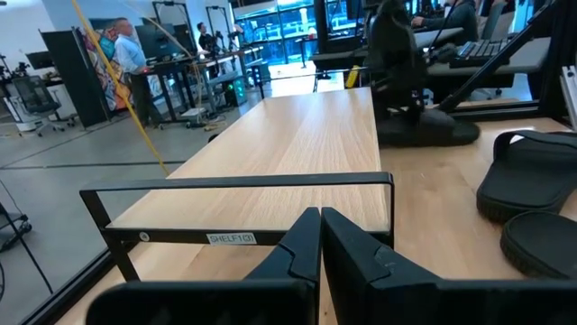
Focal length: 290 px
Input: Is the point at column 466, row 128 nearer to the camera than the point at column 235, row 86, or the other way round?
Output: The point at column 466, row 128.
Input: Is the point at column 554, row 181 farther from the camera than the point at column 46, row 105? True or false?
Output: False.
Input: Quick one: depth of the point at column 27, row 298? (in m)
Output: 1.62 m.
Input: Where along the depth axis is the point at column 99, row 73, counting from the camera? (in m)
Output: 4.99 m.
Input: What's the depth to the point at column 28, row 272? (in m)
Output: 1.83 m.
